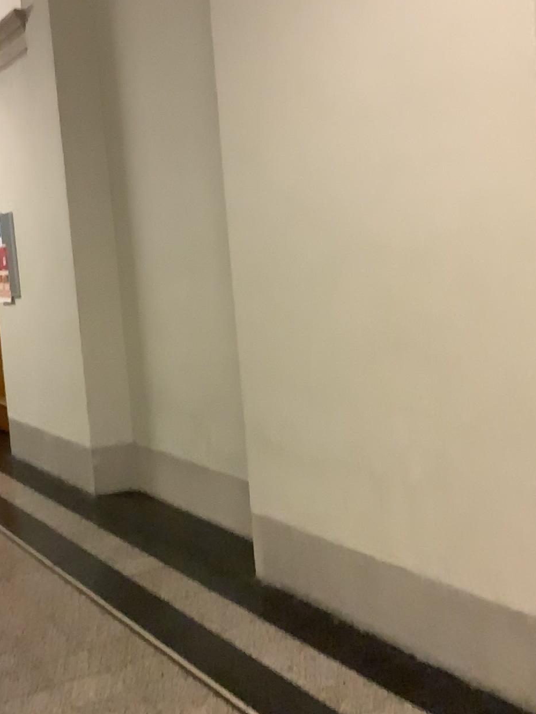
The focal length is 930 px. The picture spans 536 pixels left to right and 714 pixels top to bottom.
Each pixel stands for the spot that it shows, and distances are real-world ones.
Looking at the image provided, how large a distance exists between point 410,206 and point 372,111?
362mm

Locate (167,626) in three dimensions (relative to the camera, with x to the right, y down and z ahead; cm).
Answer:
(-39, 104, 362)

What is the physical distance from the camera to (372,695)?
9.79 feet

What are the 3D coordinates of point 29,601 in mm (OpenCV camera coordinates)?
(-1018, 1038, 3951)

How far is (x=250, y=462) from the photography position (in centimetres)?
406

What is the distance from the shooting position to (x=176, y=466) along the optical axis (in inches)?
196

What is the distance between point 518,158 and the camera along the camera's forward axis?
8.52 ft

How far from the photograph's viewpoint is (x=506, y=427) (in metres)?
2.78

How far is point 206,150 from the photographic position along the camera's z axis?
4.56 m

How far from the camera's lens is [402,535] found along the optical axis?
10.7 feet

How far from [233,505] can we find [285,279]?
1.55 meters

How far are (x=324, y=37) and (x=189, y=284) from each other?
5.94ft

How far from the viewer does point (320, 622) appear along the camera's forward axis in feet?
11.7

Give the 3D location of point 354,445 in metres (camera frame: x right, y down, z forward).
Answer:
(0.31, 0.32, 3.40)

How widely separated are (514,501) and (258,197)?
1.59m

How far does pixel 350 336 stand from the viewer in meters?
3.33
